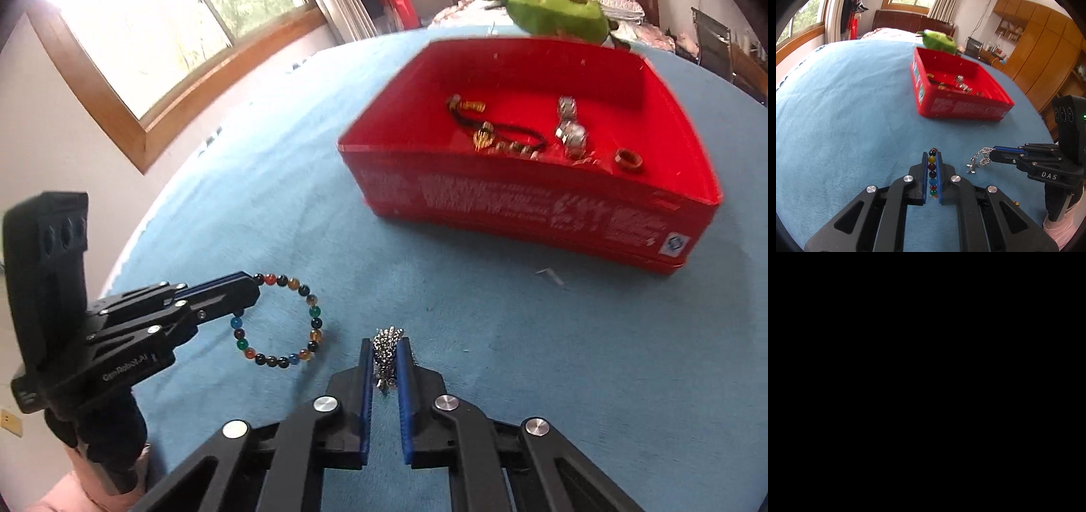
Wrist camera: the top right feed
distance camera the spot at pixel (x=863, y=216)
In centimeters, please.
4.0
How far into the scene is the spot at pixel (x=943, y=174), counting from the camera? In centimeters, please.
8.6
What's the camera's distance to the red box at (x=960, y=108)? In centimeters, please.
21.8
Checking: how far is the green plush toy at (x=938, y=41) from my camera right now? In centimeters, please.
44.3
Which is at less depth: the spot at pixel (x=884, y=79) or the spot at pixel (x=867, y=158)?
spot at pixel (x=867, y=158)
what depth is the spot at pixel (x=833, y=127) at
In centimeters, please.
14.5
